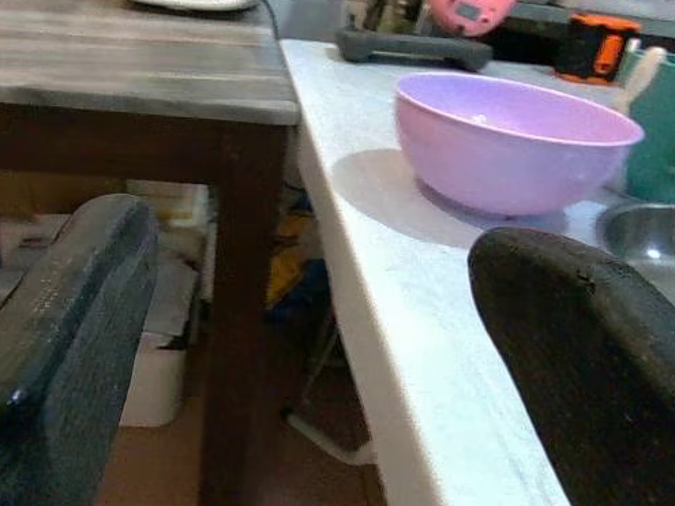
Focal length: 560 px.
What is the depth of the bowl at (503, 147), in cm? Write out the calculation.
Real span: about 11.8 cm
Edge pixels: (396, 128), (617, 168)
Span in pixels = sqrt((617 - 396)^2 + (168 - 128)^2) = 225 px
Distance from the camera = focal length * real span / span in pixels = 560 * 11.8 / 225 = 29.4 cm
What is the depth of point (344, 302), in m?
0.276
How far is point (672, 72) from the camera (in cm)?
34.4
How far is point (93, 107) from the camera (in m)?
0.469
